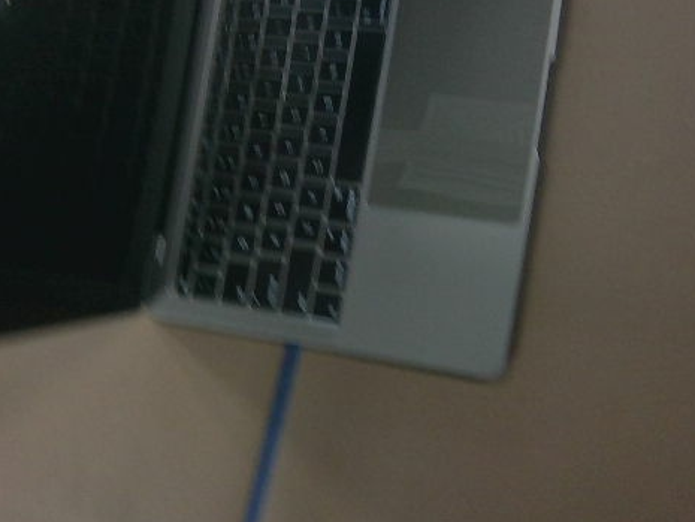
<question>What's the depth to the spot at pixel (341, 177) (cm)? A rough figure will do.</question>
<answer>40</answer>
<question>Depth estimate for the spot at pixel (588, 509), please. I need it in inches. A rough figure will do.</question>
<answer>15</answer>
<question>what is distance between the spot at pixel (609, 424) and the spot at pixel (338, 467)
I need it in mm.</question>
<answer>148</answer>
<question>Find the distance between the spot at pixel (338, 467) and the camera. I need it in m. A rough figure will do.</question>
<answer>0.40</answer>
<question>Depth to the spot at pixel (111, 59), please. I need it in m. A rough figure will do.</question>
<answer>0.35</answer>
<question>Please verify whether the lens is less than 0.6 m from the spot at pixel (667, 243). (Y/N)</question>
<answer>Y</answer>
